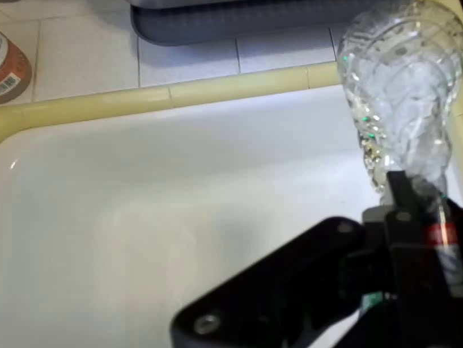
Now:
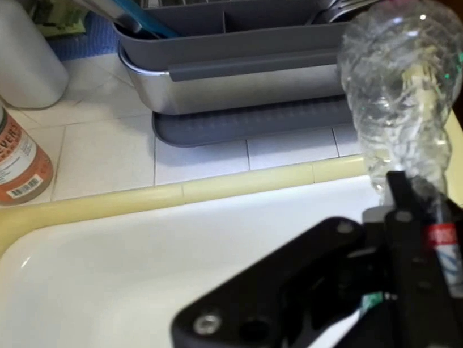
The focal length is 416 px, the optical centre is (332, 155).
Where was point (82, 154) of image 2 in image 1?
[61, 52]
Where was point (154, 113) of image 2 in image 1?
[133, 7]
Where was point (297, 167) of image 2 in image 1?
[291, 70]
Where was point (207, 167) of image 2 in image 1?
[195, 69]
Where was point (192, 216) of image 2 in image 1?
[182, 121]
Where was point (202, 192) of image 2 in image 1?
[190, 95]
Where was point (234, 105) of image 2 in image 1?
out of view
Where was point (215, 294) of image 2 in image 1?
on the gripper
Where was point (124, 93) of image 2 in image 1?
out of view
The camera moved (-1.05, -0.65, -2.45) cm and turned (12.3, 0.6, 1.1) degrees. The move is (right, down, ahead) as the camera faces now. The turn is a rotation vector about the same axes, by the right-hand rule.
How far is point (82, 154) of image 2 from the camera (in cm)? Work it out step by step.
Match in image 1: (61, 52)
Lens distortion: small
Corrected for the turn = (61, 52) rotated by (-12.3, -0.6, -1.1) degrees = (61, 148)
Parallax in x = 61 - 82 = -21 px
Pixels from centre = 61 - 332 = -271 px
Depth = (focal length · move right - pixels from centre · move ahead) / parallax = (416 · (-1.05) - (-271) · (-2.45)) / (-21) = (-436.8 - 663.95) / (-21) = -1100.75 / (-21) = 52.4 cm
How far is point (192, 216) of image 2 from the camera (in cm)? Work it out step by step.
Match in image 1: (182, 121)
Lens distortion: small
Corrected for the turn = (182, 121) rotated by (-12.3, -0.6, -1.1) degrees = (176, 214)
Parallax in x = 176 - 192 = -16 px
Pixels from centre = 176 - 332 = -156 px
Depth = (focal length · move right - pixels from centre · move ahead) / parallax = (416 · (-1.05) - (-156) · (-2.45)) / (-16) = (-436.8 - 382.2) / (-16) = -819 / (-16) = 51.2 cm
